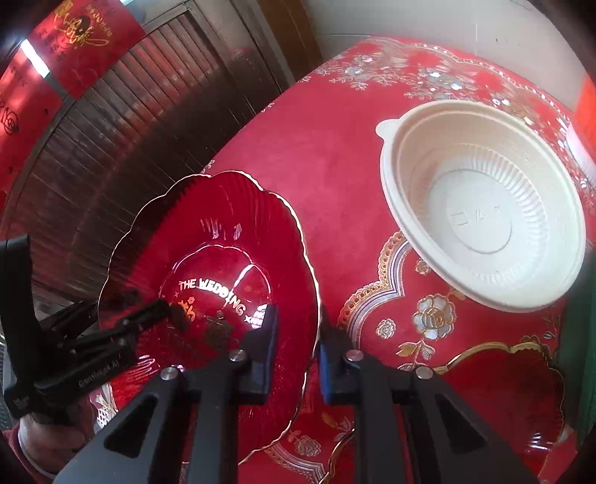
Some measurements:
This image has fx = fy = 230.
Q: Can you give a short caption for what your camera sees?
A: Gripper by festive red tableware
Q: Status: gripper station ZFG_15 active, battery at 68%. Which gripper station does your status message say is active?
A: The active gripper station is ZFG_15.
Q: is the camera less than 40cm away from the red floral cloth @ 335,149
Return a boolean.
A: True
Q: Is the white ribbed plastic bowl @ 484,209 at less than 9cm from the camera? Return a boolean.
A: False
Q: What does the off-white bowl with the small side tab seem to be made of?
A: Plastic or a similar disposable material
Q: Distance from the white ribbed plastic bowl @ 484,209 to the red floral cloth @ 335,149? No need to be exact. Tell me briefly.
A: Somewhere around 14cm.
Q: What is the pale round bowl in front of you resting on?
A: A red patterned tablecloth
